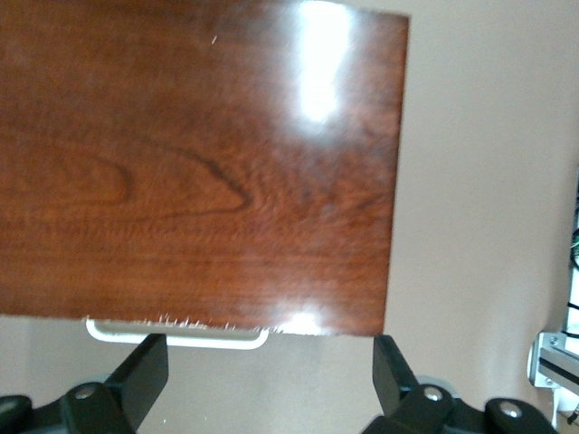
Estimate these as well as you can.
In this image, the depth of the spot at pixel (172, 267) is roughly 26.5 cm.
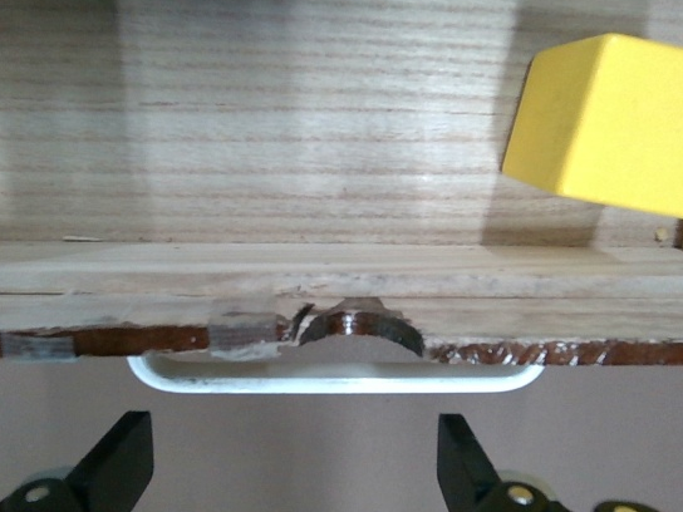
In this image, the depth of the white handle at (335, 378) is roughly 19.4 cm.
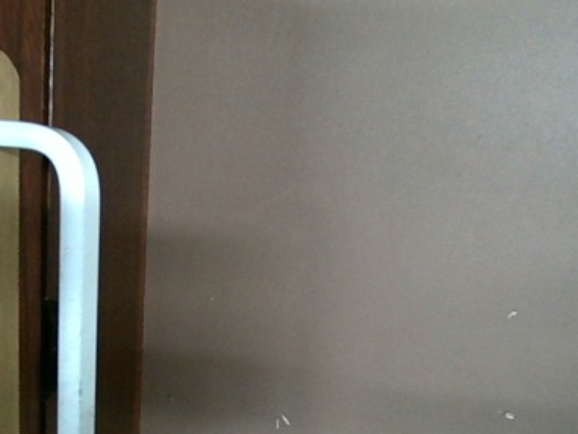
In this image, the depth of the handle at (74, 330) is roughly 16.6 cm.
